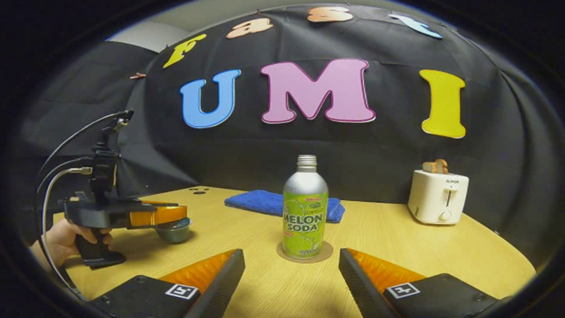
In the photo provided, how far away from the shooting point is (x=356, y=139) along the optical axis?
0.582 metres

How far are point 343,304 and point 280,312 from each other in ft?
0.262

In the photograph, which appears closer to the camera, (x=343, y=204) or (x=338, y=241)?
(x=338, y=241)

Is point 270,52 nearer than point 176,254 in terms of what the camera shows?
No

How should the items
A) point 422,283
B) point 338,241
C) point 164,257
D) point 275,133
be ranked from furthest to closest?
1. point 275,133
2. point 338,241
3. point 164,257
4. point 422,283

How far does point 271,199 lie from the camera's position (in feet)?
2.091

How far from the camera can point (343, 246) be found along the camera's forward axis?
314mm

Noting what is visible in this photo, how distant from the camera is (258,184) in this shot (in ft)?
2.430

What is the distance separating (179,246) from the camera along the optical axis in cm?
29.5

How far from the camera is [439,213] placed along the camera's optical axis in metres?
0.329

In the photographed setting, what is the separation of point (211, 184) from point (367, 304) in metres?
0.863

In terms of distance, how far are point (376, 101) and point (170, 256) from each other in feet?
2.368

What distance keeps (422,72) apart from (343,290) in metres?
0.750

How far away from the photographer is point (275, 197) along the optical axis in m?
0.648

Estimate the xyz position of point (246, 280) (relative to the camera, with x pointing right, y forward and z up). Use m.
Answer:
(-0.056, 0.212, -0.197)

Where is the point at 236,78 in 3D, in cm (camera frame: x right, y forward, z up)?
(-18.8, 68.8, 38.4)

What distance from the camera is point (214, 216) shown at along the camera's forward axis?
1.614 ft

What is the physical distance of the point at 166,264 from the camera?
0.222 metres

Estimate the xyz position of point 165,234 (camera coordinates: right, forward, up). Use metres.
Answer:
(-0.236, 0.285, -0.156)

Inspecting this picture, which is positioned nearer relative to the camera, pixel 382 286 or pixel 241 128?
pixel 382 286

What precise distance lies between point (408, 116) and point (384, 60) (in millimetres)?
246

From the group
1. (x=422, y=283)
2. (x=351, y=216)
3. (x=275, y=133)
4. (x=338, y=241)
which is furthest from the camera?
(x=275, y=133)

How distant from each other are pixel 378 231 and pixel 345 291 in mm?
238
